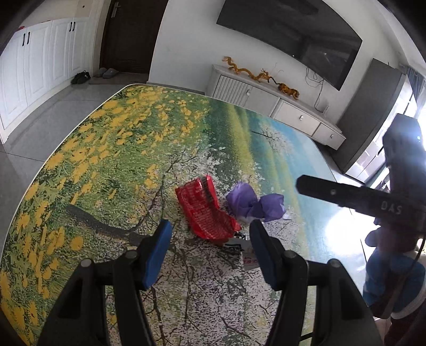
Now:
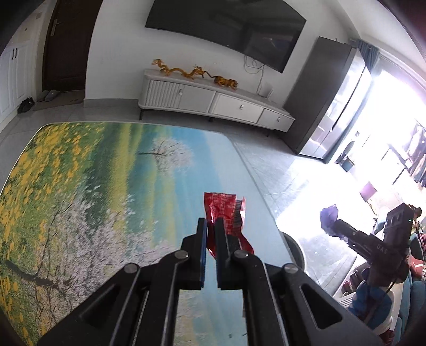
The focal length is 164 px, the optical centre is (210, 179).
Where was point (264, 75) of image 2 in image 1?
[323, 90]
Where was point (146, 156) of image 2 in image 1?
[259, 136]
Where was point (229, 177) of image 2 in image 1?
[320, 171]
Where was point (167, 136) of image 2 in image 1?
[268, 124]
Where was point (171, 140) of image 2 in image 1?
[273, 128]
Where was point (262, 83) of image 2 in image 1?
[320, 97]
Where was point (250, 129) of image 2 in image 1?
hidden
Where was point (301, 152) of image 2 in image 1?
[347, 172]
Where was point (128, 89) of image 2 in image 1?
[194, 81]
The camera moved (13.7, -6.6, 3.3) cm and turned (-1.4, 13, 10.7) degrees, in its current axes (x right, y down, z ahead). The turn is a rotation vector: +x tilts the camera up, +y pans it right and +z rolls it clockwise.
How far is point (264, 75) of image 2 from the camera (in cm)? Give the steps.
Same point in image 1: (323, 90)
Lens distortion: too large to triangulate
Depth by eye ≈ 157.4 cm
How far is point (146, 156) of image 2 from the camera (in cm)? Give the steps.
Same point in image 1: (259, 136)
Lens distortion: too large to triangulate
Depth by eye ≈ 31.1 cm
